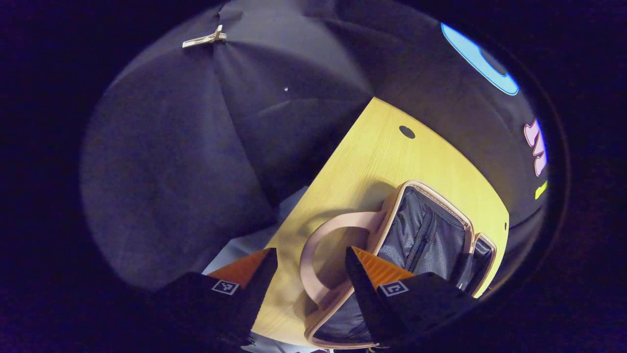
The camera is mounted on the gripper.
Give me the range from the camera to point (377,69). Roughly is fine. 14 in
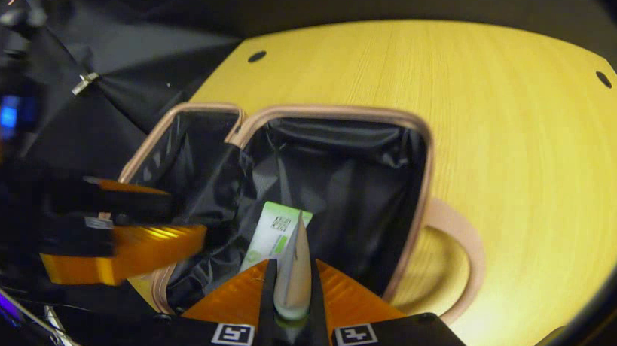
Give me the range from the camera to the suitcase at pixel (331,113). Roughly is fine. 10 in
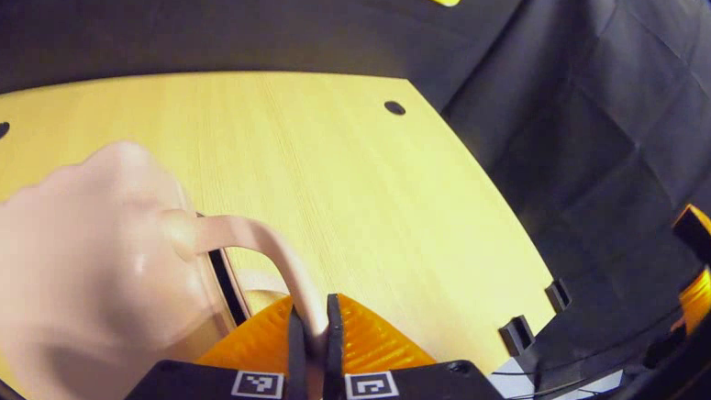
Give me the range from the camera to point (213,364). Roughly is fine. 3 in
